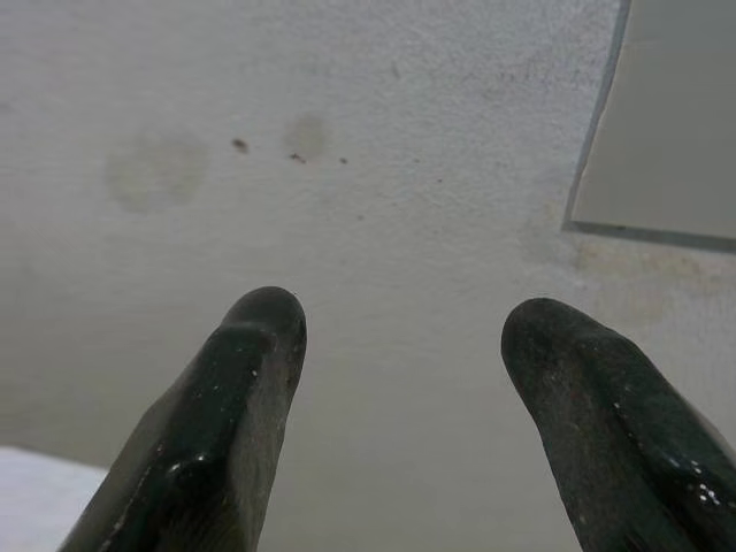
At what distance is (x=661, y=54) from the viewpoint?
0.196 meters

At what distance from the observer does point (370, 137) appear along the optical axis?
9.52 inches

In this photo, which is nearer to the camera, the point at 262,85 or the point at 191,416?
the point at 191,416

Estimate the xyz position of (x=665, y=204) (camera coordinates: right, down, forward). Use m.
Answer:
(0.142, -0.033, 0.224)

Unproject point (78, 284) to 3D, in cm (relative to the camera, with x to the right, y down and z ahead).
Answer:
(-21.0, 0.8, 33.8)

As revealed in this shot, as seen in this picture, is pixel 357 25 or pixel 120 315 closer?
pixel 357 25

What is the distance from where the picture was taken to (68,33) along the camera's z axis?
25.3 centimetres

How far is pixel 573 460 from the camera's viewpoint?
76 mm

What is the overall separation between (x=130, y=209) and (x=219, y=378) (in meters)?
0.270

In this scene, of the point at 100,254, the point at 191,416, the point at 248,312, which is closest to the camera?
the point at 191,416

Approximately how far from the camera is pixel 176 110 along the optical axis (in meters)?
0.259

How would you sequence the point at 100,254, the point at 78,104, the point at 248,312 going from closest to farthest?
1. the point at 248,312
2. the point at 78,104
3. the point at 100,254

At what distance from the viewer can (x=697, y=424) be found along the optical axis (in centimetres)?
6.0

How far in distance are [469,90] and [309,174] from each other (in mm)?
94

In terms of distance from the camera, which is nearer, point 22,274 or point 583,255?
point 583,255

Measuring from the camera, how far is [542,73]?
211mm

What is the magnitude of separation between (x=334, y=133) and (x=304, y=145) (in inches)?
0.71

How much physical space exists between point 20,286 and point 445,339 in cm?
31.7

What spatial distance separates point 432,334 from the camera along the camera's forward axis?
291 millimetres

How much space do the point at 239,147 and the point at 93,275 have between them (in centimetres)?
15.7

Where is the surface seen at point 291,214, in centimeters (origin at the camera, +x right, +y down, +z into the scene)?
(-4.5, -3.5, 27.3)

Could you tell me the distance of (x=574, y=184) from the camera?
0.229 metres

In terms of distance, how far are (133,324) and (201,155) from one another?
15.0cm
